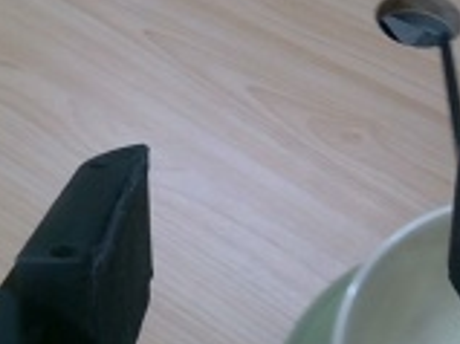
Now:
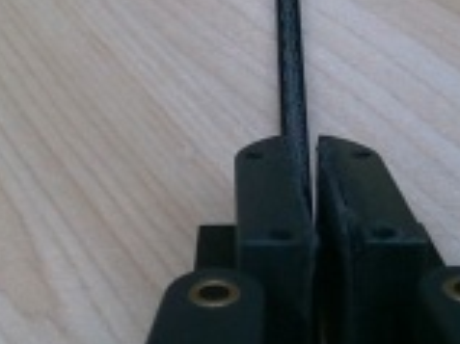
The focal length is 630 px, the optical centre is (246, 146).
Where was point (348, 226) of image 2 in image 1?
on the gripper
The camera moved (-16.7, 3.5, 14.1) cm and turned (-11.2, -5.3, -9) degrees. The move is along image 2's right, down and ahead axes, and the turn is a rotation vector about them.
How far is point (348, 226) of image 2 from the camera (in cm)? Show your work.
Same point in image 1: it moves with the camera, so can't triangulate
Depth ~ 7.8 cm
